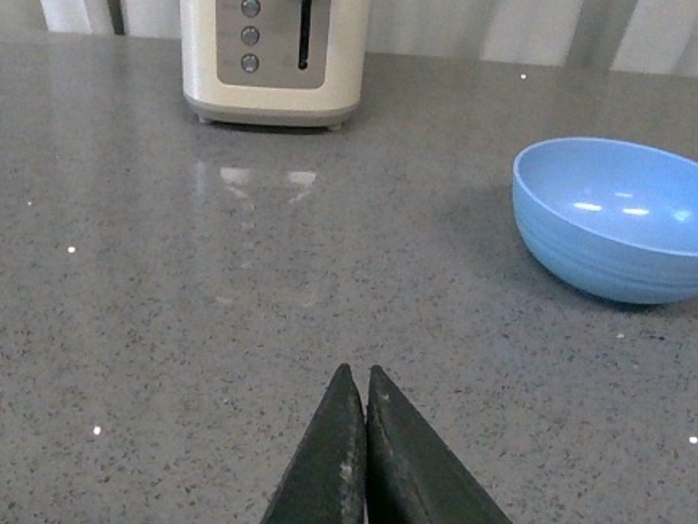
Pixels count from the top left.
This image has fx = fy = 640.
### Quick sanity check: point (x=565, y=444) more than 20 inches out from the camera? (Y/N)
N

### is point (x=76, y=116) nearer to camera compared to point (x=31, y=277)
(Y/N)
N

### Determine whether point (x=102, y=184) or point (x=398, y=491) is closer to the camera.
point (x=398, y=491)

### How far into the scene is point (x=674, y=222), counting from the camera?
approximately 16.2 inches

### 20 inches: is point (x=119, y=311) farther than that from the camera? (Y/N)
N

